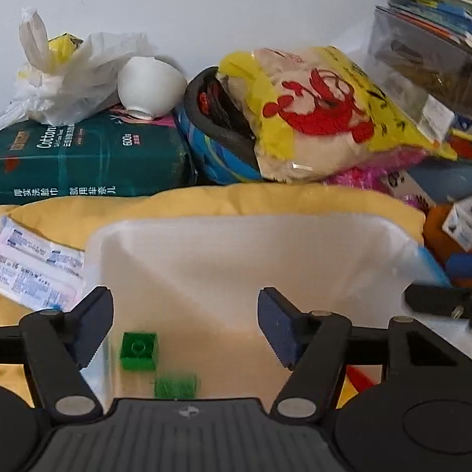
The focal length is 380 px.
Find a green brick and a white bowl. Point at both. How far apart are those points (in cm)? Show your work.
Green brick: at (139, 351), depth ≈ 31.7 cm
White bowl: at (150, 88), depth ≈ 47.6 cm
Offset across the image ≈ 28.7 cm
Depth offset = 47.6 - 31.7 = 15.9 cm
Total distance = sqrt(offset across the image^2 + depth offset^2) = sqrt(28.7^2 + 15.9^2) = 32.8 cm
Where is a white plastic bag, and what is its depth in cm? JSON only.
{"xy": [65, 80], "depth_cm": 41.0}
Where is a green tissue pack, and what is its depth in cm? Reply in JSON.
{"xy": [85, 160], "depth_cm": 43.9}
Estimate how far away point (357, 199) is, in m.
0.42
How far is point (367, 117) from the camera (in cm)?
39.5
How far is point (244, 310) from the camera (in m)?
0.34
